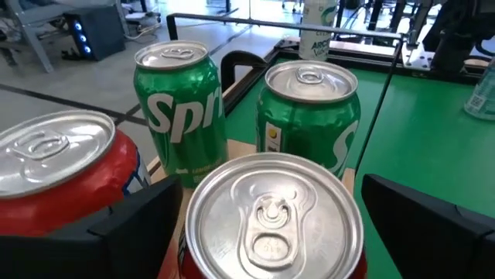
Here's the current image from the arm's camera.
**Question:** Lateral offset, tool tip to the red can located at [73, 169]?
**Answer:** Left by 8.0 cm

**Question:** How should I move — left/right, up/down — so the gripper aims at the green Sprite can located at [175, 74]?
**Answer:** Left by 6.2 cm; up by 4.0 cm

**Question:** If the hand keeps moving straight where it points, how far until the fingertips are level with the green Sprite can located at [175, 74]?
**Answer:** 8.4 cm

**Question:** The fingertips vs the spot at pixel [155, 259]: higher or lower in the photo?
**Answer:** Higher

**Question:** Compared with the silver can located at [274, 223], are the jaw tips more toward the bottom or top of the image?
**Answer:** Top

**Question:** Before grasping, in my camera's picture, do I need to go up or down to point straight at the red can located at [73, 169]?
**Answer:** Up

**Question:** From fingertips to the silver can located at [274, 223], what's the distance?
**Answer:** 3.2 cm

